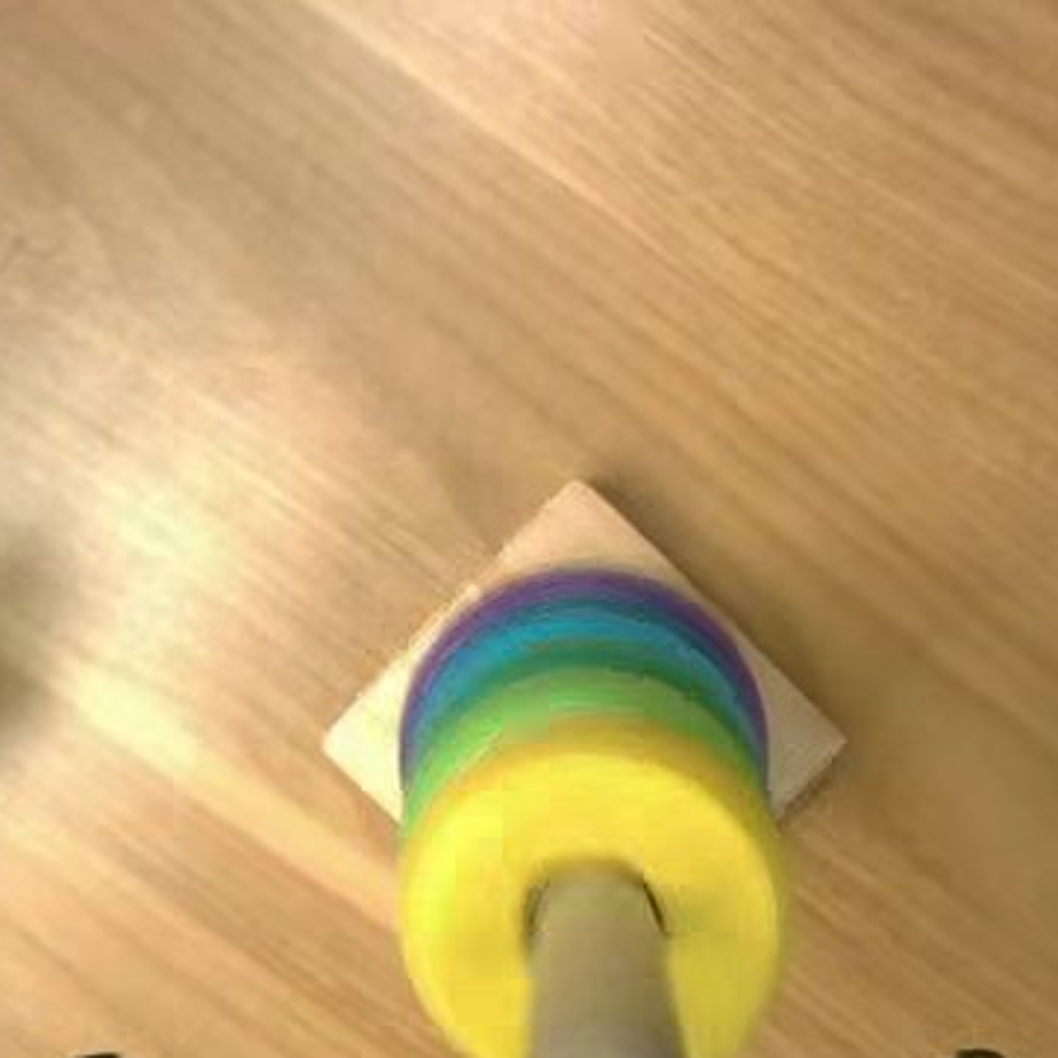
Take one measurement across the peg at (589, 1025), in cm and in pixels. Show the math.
True span ~ 1.4 cm
Opposite edges: (530, 1036), (675, 1010)
Span in the image = sqrt((675 - 530)**2 + (1036 - 1010)**2) = 147 px
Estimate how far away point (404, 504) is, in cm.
26.8
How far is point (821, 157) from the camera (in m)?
0.253
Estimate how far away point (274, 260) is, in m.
0.261
